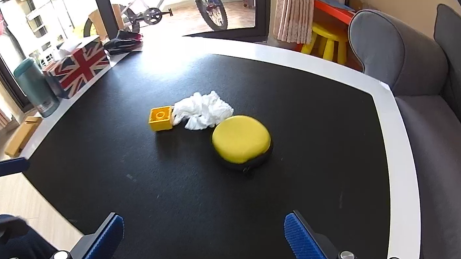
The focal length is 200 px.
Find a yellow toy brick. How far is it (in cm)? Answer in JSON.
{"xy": [161, 118], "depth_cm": 28.9}
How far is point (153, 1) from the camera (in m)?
1.186
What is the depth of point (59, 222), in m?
0.716
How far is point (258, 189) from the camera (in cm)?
23.0
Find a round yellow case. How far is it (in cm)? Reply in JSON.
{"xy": [240, 141], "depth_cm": 23.7}
